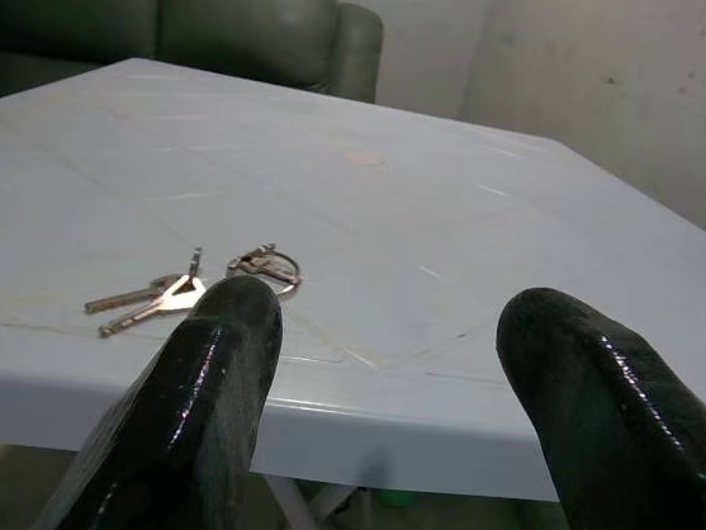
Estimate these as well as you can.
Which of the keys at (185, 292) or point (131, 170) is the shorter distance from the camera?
keys at (185, 292)

